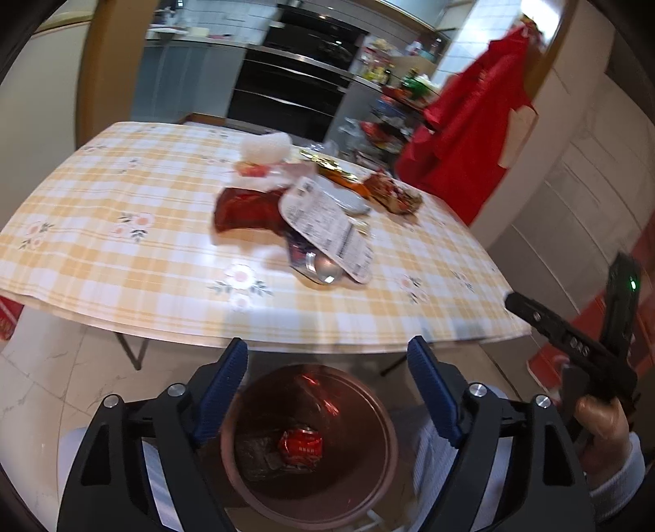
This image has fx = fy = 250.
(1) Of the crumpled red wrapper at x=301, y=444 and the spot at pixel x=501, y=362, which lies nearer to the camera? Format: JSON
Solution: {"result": "crumpled red wrapper at x=301, y=444"}
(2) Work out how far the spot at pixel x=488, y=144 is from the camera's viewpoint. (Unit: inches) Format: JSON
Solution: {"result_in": 26.5}
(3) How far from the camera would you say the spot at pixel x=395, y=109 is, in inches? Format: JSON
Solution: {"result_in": 51.6}
